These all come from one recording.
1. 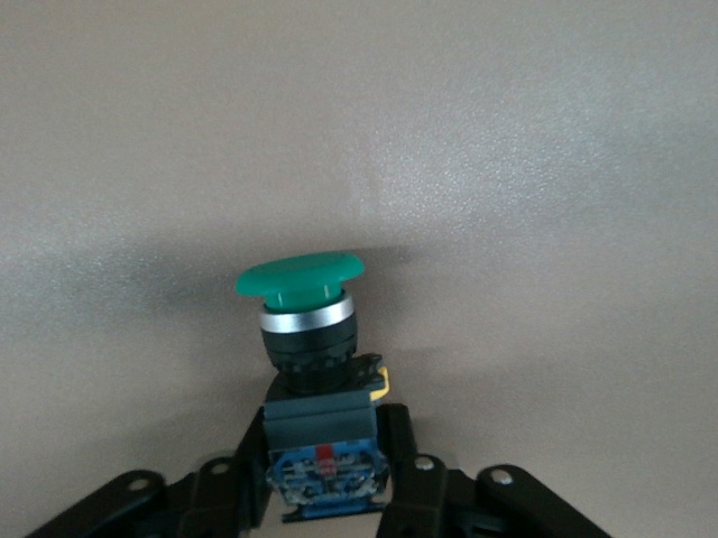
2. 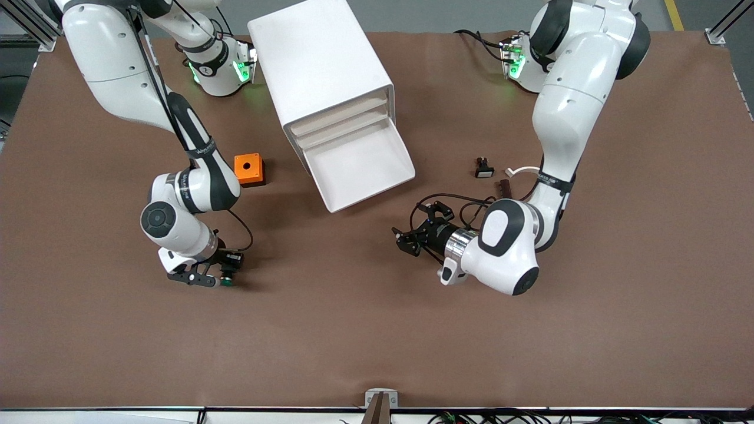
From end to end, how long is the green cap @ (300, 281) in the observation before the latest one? 3.6 cm end to end.
